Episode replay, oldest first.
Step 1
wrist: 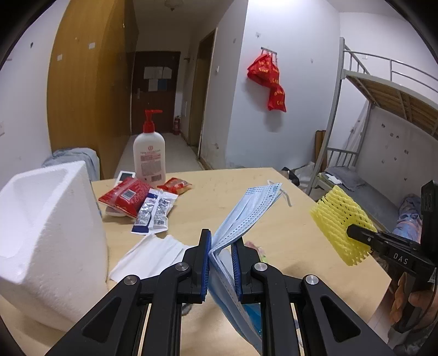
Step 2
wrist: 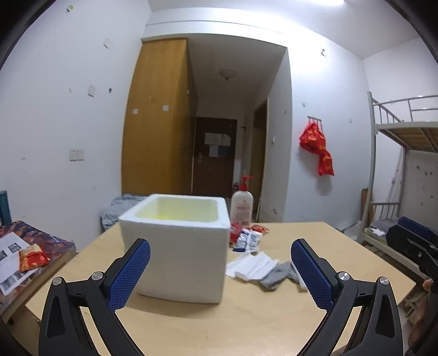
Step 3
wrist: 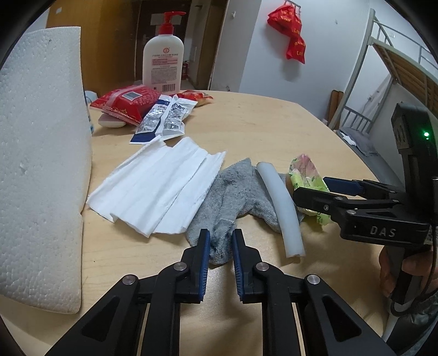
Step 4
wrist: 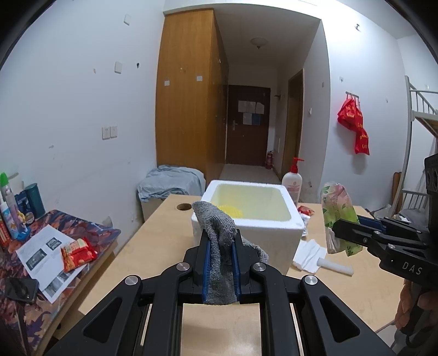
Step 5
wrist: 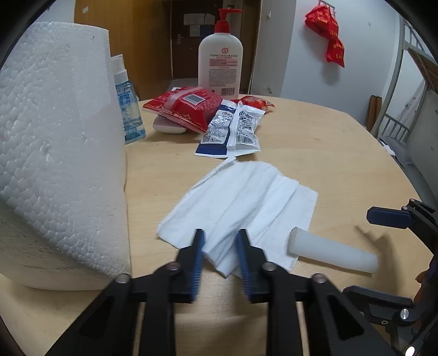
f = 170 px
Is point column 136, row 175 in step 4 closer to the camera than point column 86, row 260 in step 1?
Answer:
nope
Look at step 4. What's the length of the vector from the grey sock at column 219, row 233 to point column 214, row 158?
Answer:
236.8 cm
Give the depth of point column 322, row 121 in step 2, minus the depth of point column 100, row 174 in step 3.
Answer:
147.1 cm
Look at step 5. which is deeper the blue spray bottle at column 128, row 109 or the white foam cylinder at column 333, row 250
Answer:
the blue spray bottle
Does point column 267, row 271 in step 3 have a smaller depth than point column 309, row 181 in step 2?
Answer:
yep
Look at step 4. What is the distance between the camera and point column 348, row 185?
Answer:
157.3 cm
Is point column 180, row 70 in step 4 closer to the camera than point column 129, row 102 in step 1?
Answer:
yep
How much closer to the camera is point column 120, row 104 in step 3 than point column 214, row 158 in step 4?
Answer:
224.1 cm
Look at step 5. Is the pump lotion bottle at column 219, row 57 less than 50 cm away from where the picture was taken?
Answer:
yep
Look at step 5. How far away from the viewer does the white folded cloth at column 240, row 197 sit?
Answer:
14.7 cm
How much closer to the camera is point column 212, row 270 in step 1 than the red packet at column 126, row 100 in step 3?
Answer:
8.6 cm
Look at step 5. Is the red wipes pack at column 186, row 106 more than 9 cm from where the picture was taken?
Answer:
yep
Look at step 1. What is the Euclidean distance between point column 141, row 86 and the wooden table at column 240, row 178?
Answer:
383.4 cm
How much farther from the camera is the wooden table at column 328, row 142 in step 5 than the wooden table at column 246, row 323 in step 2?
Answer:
3.2 cm
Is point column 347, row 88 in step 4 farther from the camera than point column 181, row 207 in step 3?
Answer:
yep
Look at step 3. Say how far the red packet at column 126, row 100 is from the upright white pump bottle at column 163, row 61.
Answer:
12.8 cm
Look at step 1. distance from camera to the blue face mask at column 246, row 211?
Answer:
12.5 cm
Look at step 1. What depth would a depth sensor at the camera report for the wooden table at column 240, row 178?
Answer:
53.3 cm
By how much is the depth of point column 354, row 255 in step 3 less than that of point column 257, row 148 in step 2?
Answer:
296.7 cm
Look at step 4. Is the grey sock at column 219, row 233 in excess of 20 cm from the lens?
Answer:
nope
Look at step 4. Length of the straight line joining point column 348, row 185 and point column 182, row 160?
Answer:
197.7 cm
